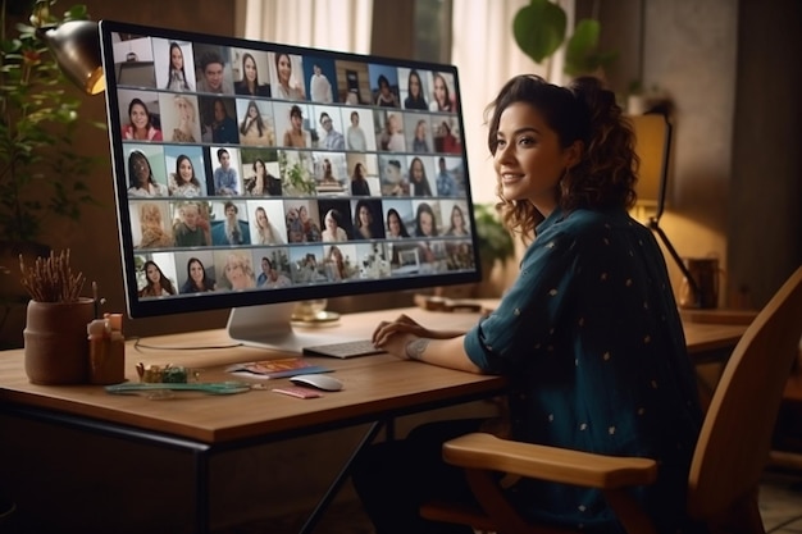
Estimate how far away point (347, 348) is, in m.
2.55
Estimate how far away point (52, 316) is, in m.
2.09
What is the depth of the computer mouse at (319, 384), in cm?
210.2
